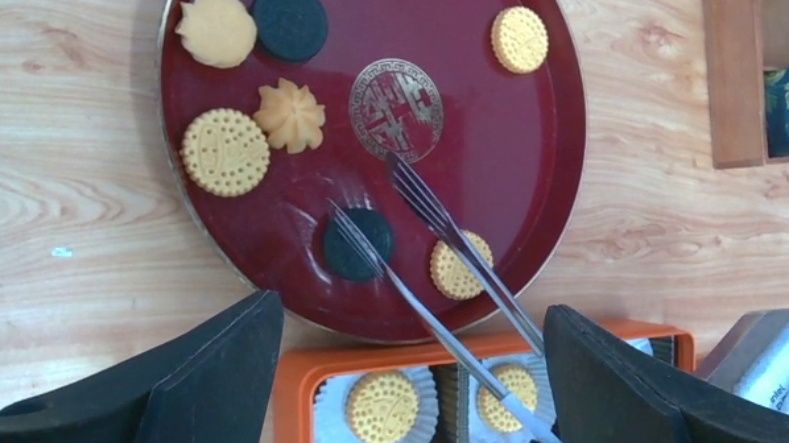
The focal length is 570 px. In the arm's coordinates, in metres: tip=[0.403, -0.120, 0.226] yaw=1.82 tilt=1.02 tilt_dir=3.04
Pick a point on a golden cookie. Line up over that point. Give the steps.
Golden cookie: at (226, 153)
Where the gripper would land: (239, 286)
Offset right in the image ≈ -0.013 m
Offset up in the image ≈ 0.075 m
Image right, in the arm's axes = (cos(yaw), sin(yaw)) = (cos(1.82), sin(1.82)) = (-0.247, 0.969)
Image up, in the arm's axes = (-sin(yaw), cos(yaw)) = (-0.969, -0.247)
Move = offset right × image right + offset up × image up = -0.013 × (-0.247, 0.969) + 0.075 × (-0.969, -0.247) = (-0.069, -0.031) m
New position = tip + move = (0.403, -0.120) + (-0.069, -0.031) = (0.334, -0.151) m
Distance to move = √((-0.069)² + (-0.031)²) = 0.076 m
Lined up to begin with (within 0.02 m)? 0.076 ≥ 0.02, so no
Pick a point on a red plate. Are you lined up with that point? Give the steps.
Red plate: at (498, 166)
Where the gripper would land: (239, 286)
Offset right in the image ≈ 0.183 m
Offset up in the image ≈ 0.088 m
Image right, in the arm's axes = (cos(yaw), sin(yaw)) = (cos(1.82), sin(1.82)) = (-0.247, 0.969)
Image up, in the arm's axes = (-sin(yaw), cos(yaw)) = (-0.969, -0.247)
Move = offset right × image right + offset up × image up = 0.183 × (-0.247, 0.969) + 0.088 × (-0.969, -0.247) = (-0.130, 0.156) m
New position = tip + move = (0.403, -0.120) + (-0.130, 0.156) = (0.273, 0.036) m
Distance to move = √((-0.130)² + 0.156²) = 0.203 m
Lined up (within 0.02 m)? 0.203 ≥ 0.02, so no
